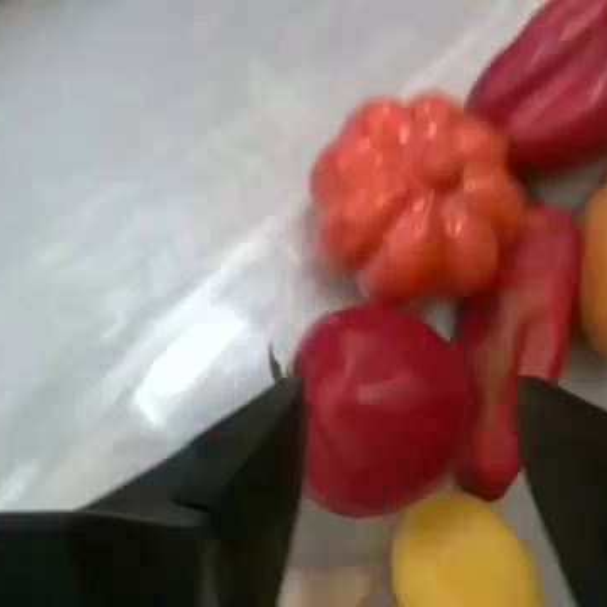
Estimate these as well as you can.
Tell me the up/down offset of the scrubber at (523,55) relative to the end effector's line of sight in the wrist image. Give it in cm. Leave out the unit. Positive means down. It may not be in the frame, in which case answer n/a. n/a
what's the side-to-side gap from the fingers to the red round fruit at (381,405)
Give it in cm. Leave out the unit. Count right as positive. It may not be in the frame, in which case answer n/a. -0.4
